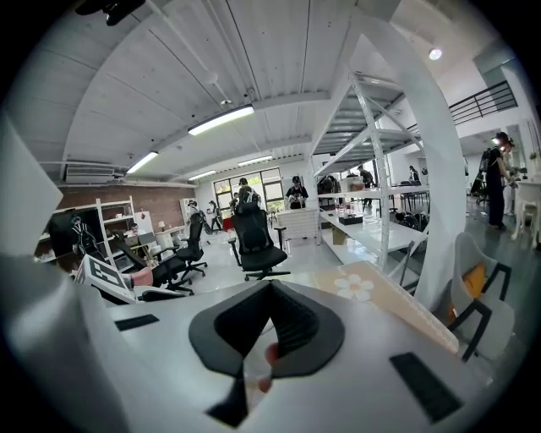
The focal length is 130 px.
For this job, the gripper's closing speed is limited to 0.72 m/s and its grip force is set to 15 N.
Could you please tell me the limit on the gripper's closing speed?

0.72 m/s

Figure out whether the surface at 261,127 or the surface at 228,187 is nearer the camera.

the surface at 261,127

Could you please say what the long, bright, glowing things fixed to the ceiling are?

Ceiling lights

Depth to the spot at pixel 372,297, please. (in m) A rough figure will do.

0.4 m

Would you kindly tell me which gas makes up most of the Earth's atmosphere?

Nitrogen

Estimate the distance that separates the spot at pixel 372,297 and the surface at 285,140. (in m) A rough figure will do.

4.2 m

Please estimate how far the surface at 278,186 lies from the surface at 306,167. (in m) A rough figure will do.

1.3 m

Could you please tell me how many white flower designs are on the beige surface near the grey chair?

One flower

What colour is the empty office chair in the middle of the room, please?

The office chair is black.

